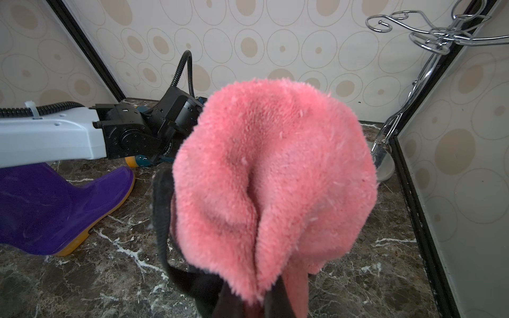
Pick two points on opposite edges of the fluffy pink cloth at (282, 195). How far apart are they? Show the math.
True span ≈ 9.0 cm
Edge pixels: (186, 139), (355, 238)
Span in the image = √((355 - 186)² + (238 - 139)²) = 196 px
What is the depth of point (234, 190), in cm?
7.1
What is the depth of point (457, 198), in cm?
40.7
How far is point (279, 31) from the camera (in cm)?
53.8
